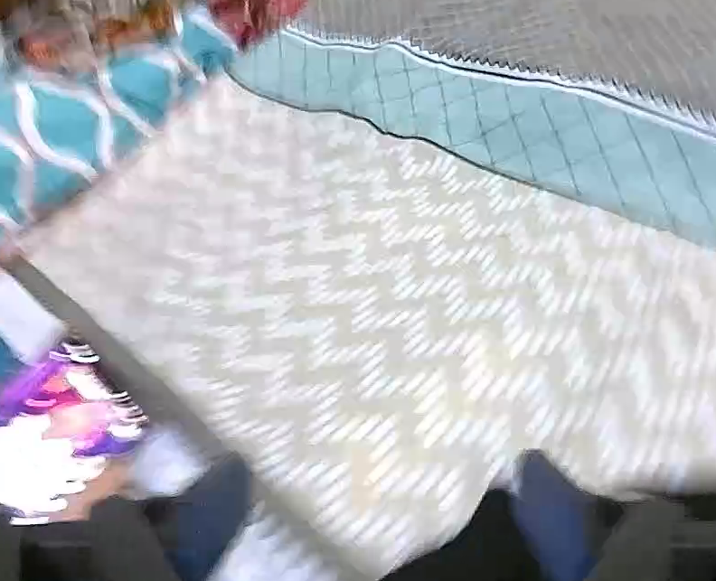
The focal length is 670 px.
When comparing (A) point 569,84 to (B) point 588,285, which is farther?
(A) point 569,84

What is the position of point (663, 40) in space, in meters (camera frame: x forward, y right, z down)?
(0.434, 0.221, -0.185)

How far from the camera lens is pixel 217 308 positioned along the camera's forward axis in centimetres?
41.9

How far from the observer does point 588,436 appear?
296 mm

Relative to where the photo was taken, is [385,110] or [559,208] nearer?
[559,208]

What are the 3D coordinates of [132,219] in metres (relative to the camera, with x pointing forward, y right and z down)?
(0.516, -0.180, -0.057)

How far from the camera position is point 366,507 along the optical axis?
0.960 ft

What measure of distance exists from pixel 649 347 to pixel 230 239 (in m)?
0.286

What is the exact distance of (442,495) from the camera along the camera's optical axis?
294 mm

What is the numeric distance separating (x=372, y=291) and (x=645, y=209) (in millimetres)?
173

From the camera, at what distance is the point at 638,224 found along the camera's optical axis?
376mm

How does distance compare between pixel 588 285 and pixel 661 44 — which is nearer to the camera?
pixel 588 285

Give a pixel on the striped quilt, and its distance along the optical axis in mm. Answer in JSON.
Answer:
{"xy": [577, 268], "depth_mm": 366}

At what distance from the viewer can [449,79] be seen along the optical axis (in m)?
0.495

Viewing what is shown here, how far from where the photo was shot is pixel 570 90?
443 mm

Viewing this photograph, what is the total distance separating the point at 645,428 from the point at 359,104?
0.345 meters

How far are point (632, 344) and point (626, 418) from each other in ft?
0.145

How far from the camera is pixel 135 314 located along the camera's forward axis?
0.435 m
